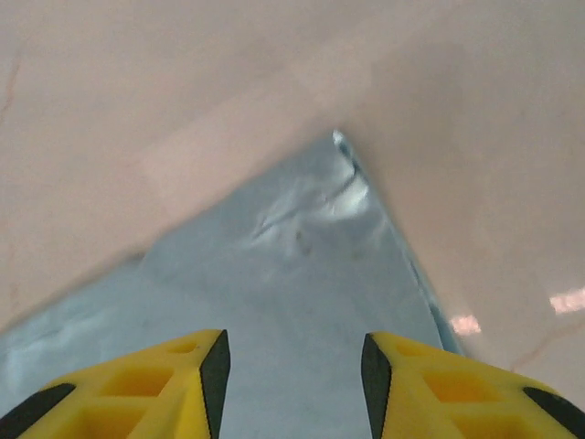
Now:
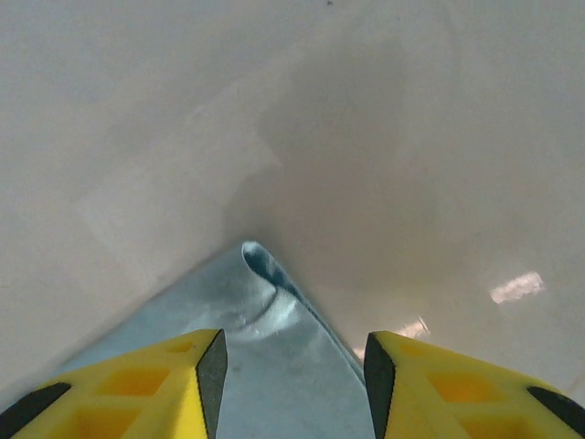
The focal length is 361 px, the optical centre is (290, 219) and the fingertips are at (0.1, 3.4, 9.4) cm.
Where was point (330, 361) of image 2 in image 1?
[388, 249]
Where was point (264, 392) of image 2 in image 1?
[327, 273]
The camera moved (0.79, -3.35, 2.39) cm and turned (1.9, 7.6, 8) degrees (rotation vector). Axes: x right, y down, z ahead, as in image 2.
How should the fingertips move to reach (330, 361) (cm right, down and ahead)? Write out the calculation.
Match in image 1: (388, 249)
Lens distortion: small
With the camera's turn undone = (388, 249) rotated by (-1.9, -7.6, -8) degrees = (342, 250)
Parallax in y = 250 − 361 = -111 px
Pixels from centre = 250 − 219 = 31 px
Depth = (focal length × move down − pixels from centre × move ahead) ÷ parallax = (361 × (-3.35) − 31 × 2.39) ÷ (-111) = (-1209.35 − 74.09) ÷ (-111) = -1283.44 ÷ (-111) = 11.6 cm
Right of the camera = (x − centre x) × depth ÷ focal length = (330 − 290) × 11.6 ÷ 361 = 1.3 cm
Down from the camera = (y − centre y) × depth ÷ focal length = (361 − 219) × 11.6 ÷ 361 = 4.6 cm
From the fingertips = (right, down, depth) − fingertips = (1.3, 4.6, 11.6) − (0.1, 3.4, 9.4) = (1.2, 1.2, 2.2) cm
Is that point where the fingertips would close? no
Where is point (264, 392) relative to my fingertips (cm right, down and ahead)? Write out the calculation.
Match in image 1: (327, 273)
Lens distortion: small
With the camera's turn undone = (327, 273) rotated by (-1.9, -7.6, -8) degrees = (287, 283)
Parallax in y = 283 − 392 = -109 px
Pixels from centre = 283 − 219 = 64 px
Depth = (focal length × move down − pixels from centre × move ahead) ÷ parallax = (361 × (-3.35) − 64 × 2.39) ÷ (-109) = (-1209.35 − 152.96) ÷ (-109) = -1362.31 ÷ (-109) = 12.5 cm
Right of the camera = (x − centre x) × depth ÷ focal length = (264 − 290) × 12.5 ÷ 361 = -0.9 cm
Down from the camera = (y − centre y) × depth ÷ focal length = (392 − 219) × 12.5 ÷ 361 = 6.0 cm
From the fingertips = (right, down, depth) − fingertips = (-0.9, 6.0, 12.5) − (0.1, 3.4, 9.4) = (-1.0, 2.6, 3.1) cm
Is that point where the fingertips would close? no
